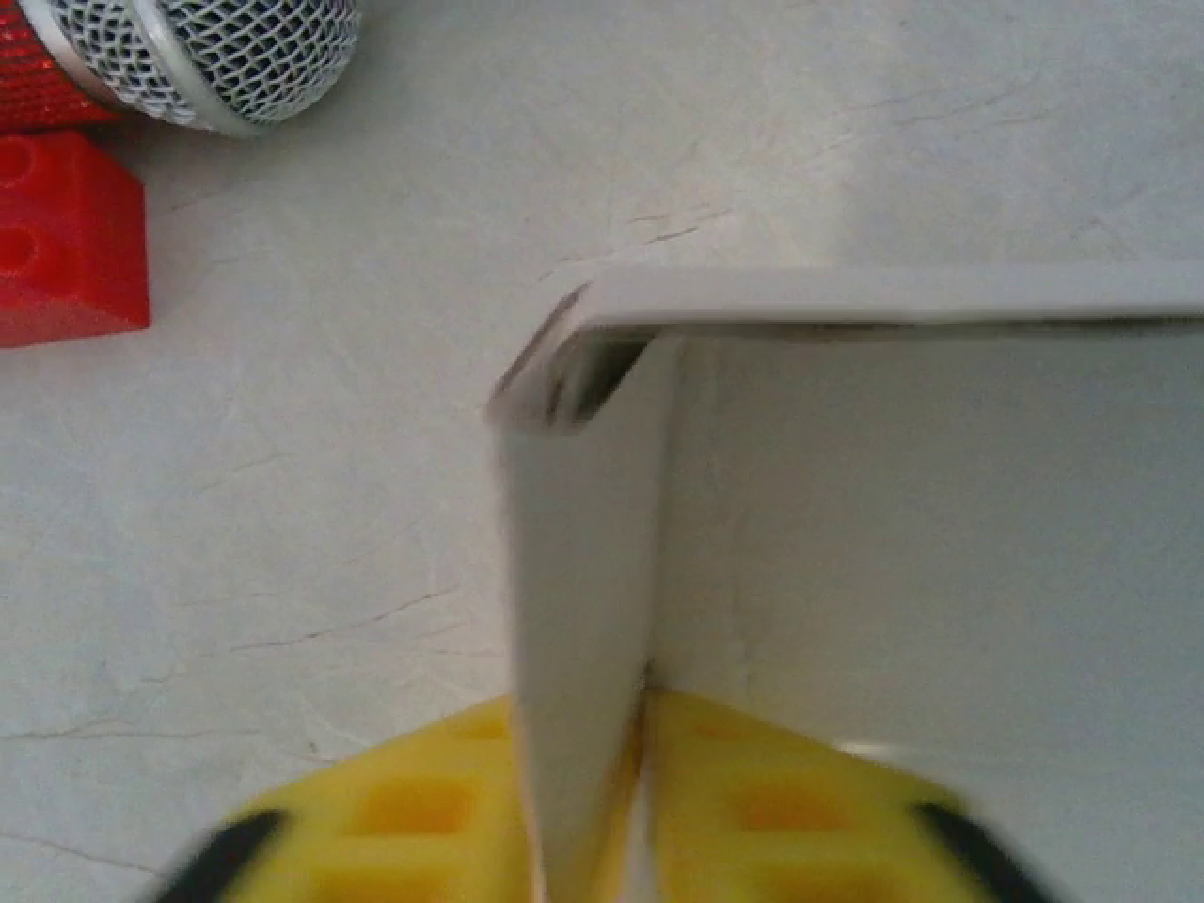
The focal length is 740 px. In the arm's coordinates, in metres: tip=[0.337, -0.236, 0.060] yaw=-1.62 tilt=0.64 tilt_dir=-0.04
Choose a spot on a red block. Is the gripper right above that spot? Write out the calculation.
Red block: at (72, 215)
Spot straight below the gripper: (597, 691)
Offset right in the image ≈ -0.092 m
Offset up in the image ≈ 0.084 m
Image right, in the arm's axes = (cos(yaw), sin(yaw)) = (cos(-1.62), sin(-1.62)) = (-0.049, -0.999)
Image up, in the arm's axes = (-sin(yaw), cos(yaw)) = (0.999, -0.049)
Move = offset right × image right + offset up × image up = -0.092 × (-0.049, -0.999) + 0.084 × (0.999, -0.049) = (0.088, 0.088) m
New position = tip + move = (0.337, -0.236) + (0.088, 0.088) = (0.425, -0.148) m
Length of the move = √(0.088² + 0.088²) = 0.124 m
Lined up (within 0.02 m)? 0.124 ≥ 0.02, so no
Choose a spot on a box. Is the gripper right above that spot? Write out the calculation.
Box: at (879, 508)
Spot straight below the gripper: (597, 691)
Offset right in the image ≈ 0.051 m
Offset up in the image ≈ 0.032 m
Image right, in the arm's axes = (cos(yaw), sin(yaw)) = (cos(-1.62), sin(-1.62)) = (-0.049, -0.999)
Image up, in the arm's axes = (-sin(yaw), cos(yaw)) = (0.999, -0.049)
Move = offset right × image right + offset up × image up = 0.051 × (-0.049, -0.999) + 0.032 × (0.999, -0.049) = (0.029, -0.053) m
New position = tip + move = (0.337, -0.236) + (0.029, -0.053) = (0.366, -0.289) m
Length of the move = √(0.029² + (-0.053)²) = 0.060 m
Lined up (within 0.02 m)? 0.060 ≥ 0.02, so no
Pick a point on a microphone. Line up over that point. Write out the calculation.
Microphone: at (232, 66)
Spot straight below the gripper: (597, 691)
Offset right in the image ≈ -0.058 m
Offset up in the image ≈ 0.101 m
Image right, in the arm's axes = (cos(yaw), sin(yaw)) = (cos(-1.62), sin(-1.62)) = (-0.049, -0.999)
Image up, in the arm's axes = (-sin(yaw), cos(yaw)) = (0.999, -0.049)
Move = offset right × image right + offset up × image up = -0.058 × (-0.049, -0.999) + 0.101 × (0.999, -0.049) = (0.104, 0.053) m
New position = tip + move = (0.337, -0.236) + (0.104, 0.053) = (0.441, -0.183) m
Length of the move = √(0.104² + 0.053²) = 0.117 m
Lined up already (within 0.02 m)? 0.117 ≥ 0.02, so no
